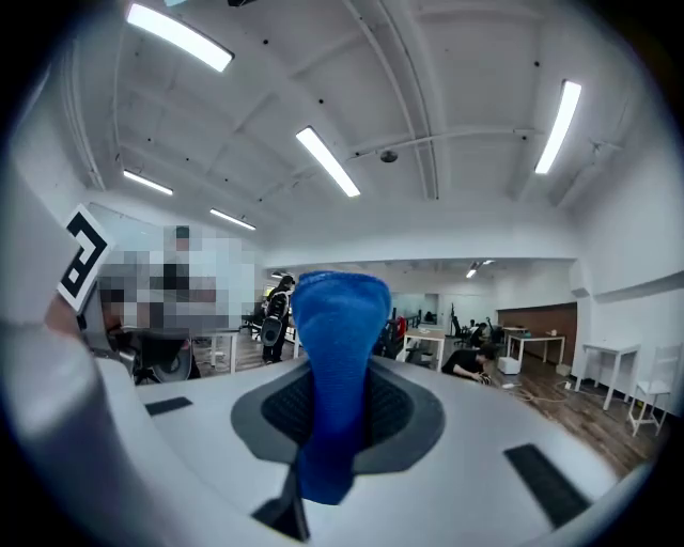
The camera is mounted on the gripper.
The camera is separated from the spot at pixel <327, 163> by 67.1 inches.
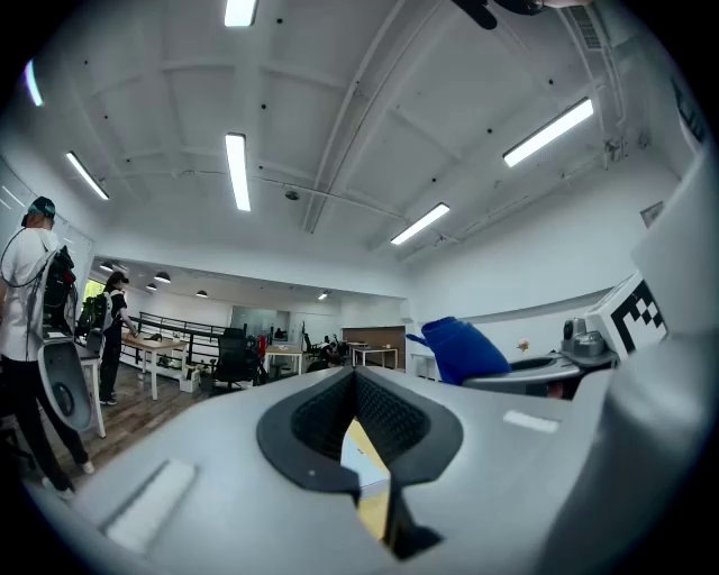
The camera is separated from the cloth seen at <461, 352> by 5.5 inches.
